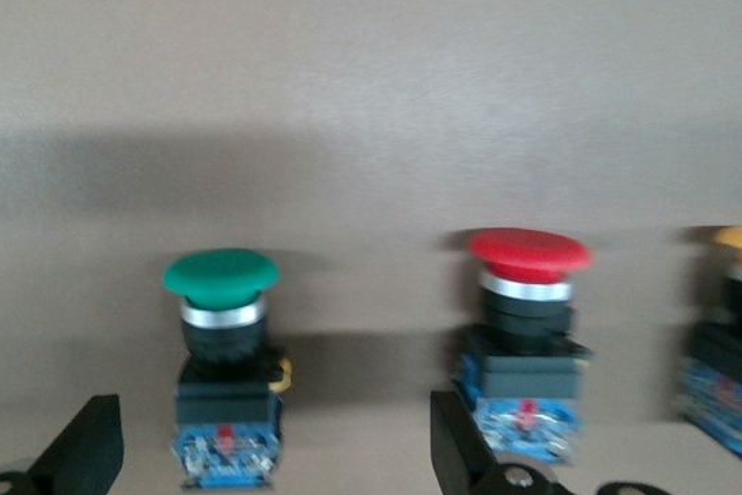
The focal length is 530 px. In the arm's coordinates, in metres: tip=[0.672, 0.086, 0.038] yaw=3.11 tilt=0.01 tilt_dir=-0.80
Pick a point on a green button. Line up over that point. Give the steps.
Green button: at (223, 351)
Where the gripper would land: (278, 378)
Offset right in the image ≈ -0.018 m
Offset up in the image ≈ 0.011 m
Image right, in the arm's axes = (cos(yaw), sin(yaw)) = (cos(3.11), sin(3.11)) = (-1.000, 0.032)
Image up, in the arm's axes = (-sin(yaw), cos(yaw)) = (-0.032, -1.000)
Move = offset right · image right + offset up · image up = -0.018 · (-1.000, 0.032) + 0.011 · (-0.032, -1.000) = (0.018, -0.012) m
New position = tip + move = (0.672, 0.086) + (0.018, -0.012) = (0.690, 0.074) m
Length of the move = √(0.018² + (-0.012)²) = 0.022 m
Lined up before moving (within 0.02 m)? 0.022 ≥ 0.02, so no
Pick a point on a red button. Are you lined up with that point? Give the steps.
Red button: at (527, 336)
Where the gripper would land: (278, 378)
Offset right in the image ≈ 0.084 m
Offset up in the image ≈ 0.016 m
Image right, in the arm's axes = (cos(yaw), sin(yaw)) = (cos(3.11), sin(3.11)) = (-1.000, 0.032)
Image up, in the arm's axes = (-sin(yaw), cos(yaw)) = (-0.032, -1.000)
Move = offset right · image right + offset up · image up = 0.084 · (-1.000, 0.032) + 0.016 · (-0.032, -1.000) = (-0.085, -0.013) m
New position = tip + move = (0.672, 0.086) + (-0.085, -0.013) = (0.587, 0.073) m
Length of the move = √((-0.085)² + (-0.013)²) = 0.086 m
Lined up (within 0.02 m)? 0.086 ≥ 0.02, so no
